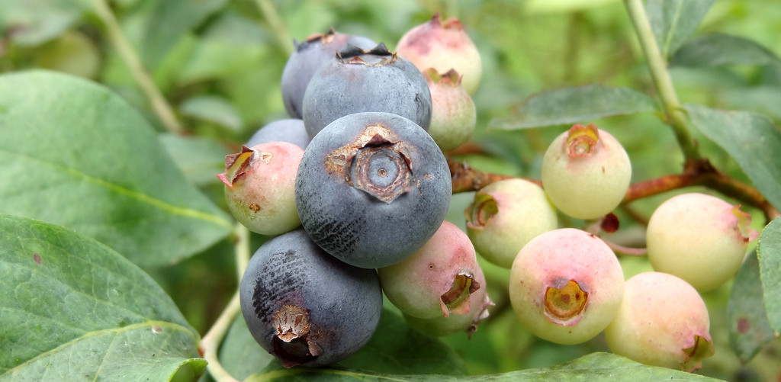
the unripe white blueberry at 698,239 z distance from camera (cm): 10.9
the blueberry at 371,188 z distance from camera (cm): 9.1
the pale green berry at 566,286 z distance from camera (cm): 10.1
the blueberry cluster at 352,203 z distance from camera (cm): 9.1
the green leaf at 574,107 z distance from camera (cm): 12.9
estimated width of the pale green berry at 566,286 (cm): 1.3
width (the blueberry at 371,188) (cm): 1.6
the blueberry cluster at 352,203 breadth (cm): 2.6
